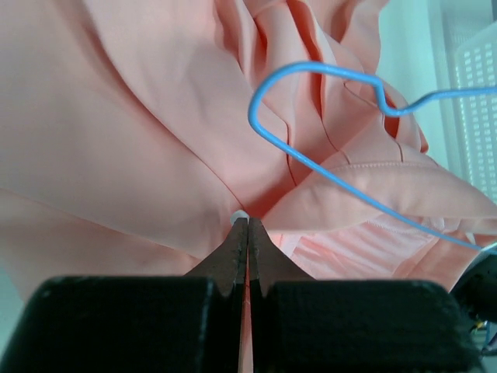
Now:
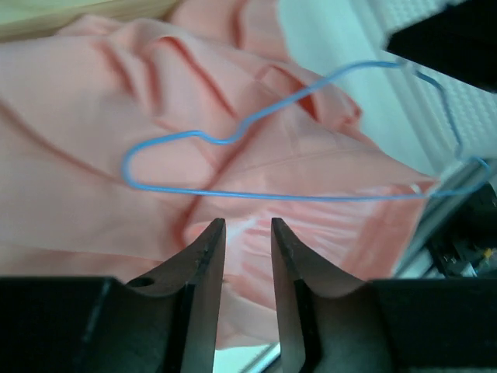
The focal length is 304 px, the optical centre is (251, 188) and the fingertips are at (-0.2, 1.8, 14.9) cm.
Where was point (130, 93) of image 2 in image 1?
[231, 51]
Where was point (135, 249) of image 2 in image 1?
[186, 243]
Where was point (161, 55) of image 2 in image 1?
[279, 16]
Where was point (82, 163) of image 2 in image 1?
[159, 120]
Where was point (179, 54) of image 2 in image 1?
[297, 24]
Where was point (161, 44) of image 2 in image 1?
[282, 5]
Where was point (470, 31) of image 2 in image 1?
out of view
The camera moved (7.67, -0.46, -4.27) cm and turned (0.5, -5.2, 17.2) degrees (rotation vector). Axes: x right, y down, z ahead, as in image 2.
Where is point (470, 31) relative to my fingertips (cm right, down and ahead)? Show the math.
Match in image 1: out of view, so can't triangulate
Estimated depth ≈ 18.9 cm
Right of the camera ≈ 13.8 cm
Down from the camera ≈ -9.9 cm
Offset = (right, down, depth) − fingertips = (13.8, -9.9, 18.9) − (-0.2, 1.8, 14.9) = (14.0, -11.7, 4.0) cm
Is that point where the fingertips would close? no
